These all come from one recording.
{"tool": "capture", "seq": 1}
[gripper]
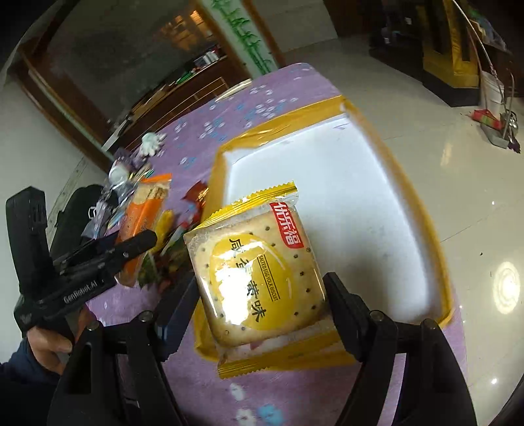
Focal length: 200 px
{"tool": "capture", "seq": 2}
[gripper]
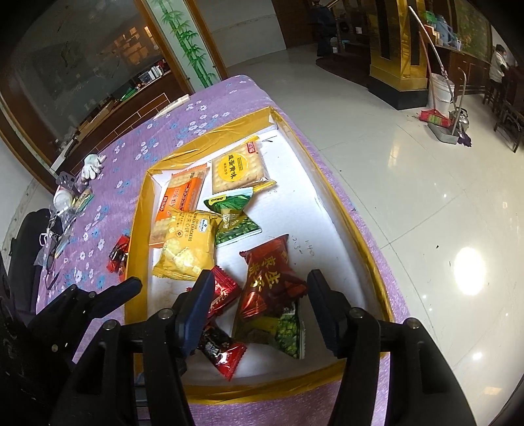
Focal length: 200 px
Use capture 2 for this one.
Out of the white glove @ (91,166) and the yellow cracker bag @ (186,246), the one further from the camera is the white glove.
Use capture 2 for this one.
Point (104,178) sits 45.7 cm from the camera.
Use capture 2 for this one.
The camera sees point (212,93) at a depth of 50.8 cm.
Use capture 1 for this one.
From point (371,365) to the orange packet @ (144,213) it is 20.9 cm.
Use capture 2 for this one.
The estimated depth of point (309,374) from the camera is 10.7 cm.
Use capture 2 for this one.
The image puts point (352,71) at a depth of 178.2 cm.
